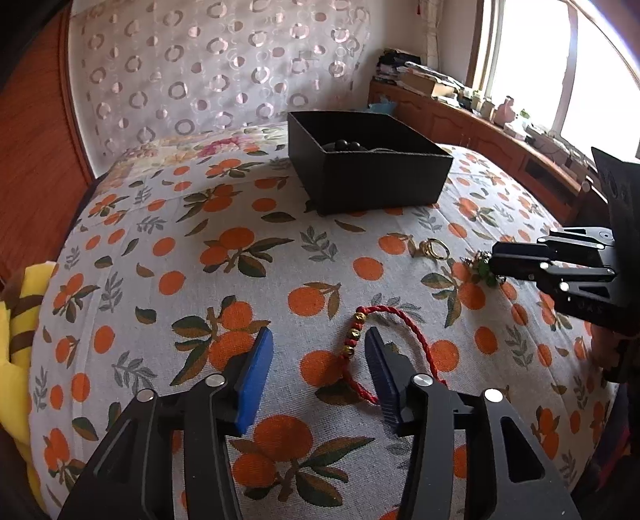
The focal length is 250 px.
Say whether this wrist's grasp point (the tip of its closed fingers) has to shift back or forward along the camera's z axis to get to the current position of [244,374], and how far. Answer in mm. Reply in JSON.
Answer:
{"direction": "back", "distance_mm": 48}

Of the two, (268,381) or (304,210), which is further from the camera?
(304,210)

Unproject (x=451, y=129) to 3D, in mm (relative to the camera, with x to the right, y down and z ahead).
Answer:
(841, -913, 1211)

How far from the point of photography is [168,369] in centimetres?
11.0

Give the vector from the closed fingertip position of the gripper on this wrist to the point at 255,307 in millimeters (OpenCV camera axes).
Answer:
(-38, -14, 11)

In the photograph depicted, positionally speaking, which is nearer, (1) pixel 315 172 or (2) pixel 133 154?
(1) pixel 315 172

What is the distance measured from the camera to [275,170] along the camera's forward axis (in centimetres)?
24.8

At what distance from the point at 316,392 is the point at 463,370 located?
87 millimetres

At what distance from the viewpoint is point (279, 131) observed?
104.2cm

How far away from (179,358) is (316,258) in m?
0.110

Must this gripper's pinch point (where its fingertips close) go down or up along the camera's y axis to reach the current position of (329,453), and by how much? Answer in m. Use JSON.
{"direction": "down", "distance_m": 0.050}

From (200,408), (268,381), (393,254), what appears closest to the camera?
(200,408)

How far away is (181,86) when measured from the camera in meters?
1.205

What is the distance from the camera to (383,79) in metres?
1.608

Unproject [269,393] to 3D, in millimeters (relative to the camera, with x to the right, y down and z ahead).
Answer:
(-25, 60, 110)

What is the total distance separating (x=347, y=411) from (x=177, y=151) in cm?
121.6

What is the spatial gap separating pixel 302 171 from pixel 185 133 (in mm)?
1938

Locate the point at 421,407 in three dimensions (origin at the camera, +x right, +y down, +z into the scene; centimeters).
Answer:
(3.2, 4.3, 6.5)

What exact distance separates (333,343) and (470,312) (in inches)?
3.92

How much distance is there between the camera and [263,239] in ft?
0.584

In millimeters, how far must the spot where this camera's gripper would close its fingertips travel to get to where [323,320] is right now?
11

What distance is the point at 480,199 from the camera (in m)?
0.253

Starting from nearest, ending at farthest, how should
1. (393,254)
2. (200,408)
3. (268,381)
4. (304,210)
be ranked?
1. (200,408)
2. (268,381)
3. (393,254)
4. (304,210)

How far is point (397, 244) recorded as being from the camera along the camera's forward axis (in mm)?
184

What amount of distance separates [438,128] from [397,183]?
1604mm

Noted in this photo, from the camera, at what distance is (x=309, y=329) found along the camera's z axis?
0.135 metres

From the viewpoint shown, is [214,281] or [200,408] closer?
[200,408]
